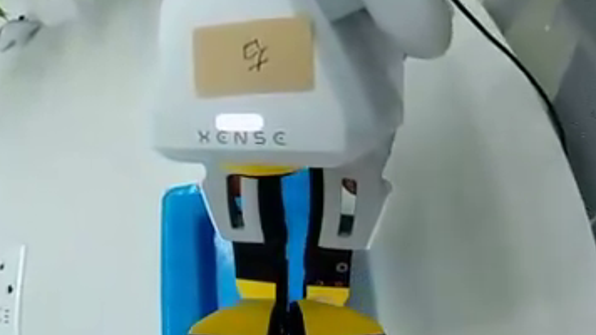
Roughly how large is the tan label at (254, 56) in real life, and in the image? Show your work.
Real size ≈ 2.5 cm
Edge pixels: (194, 61), (311, 53)
Size in pixels = sqrt((311 - 194)^2 + (61 - 53)^2) = 117 px
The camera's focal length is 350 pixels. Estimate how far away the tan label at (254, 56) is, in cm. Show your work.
Distance from the camera = focal length * real size / size in pixels = 350 * 2.5 / 117 = 7.5 cm
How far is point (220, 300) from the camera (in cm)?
25.5
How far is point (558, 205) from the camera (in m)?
0.24
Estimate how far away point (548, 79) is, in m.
0.33
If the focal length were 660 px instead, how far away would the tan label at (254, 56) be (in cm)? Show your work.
Distance from the camera = focal length * real size / size in pixels = 660 * 2.5 / 117 = 14.1 cm
